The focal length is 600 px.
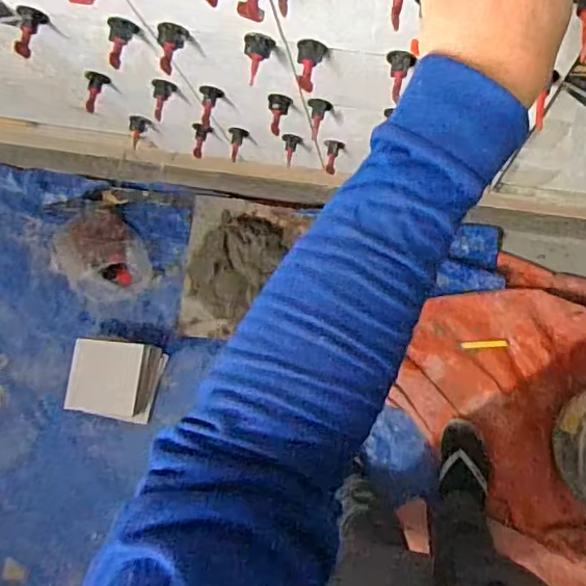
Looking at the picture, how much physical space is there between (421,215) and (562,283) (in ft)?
3.982

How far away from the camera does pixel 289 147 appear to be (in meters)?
0.928

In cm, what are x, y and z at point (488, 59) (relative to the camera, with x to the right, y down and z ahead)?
(10.1, -12.0, 28.3)

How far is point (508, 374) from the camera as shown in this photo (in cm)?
135.7

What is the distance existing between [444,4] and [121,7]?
464 mm

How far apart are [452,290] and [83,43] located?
95.6cm

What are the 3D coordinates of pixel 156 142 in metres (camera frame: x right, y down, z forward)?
(-0.236, -0.280, 1.111)

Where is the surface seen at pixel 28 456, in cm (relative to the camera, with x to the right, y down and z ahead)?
(-58.2, 35.9, 153.0)

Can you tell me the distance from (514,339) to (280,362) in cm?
118.8

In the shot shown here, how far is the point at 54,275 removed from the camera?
152.3cm

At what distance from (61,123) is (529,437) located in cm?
116.6

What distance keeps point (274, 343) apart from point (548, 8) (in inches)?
8.71

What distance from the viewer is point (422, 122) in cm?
29.2

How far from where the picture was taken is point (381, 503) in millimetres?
1403

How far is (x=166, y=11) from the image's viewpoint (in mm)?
622

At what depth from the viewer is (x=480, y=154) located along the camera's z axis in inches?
11.23

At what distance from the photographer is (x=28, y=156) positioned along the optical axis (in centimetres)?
149.3

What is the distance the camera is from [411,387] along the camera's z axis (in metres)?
1.417
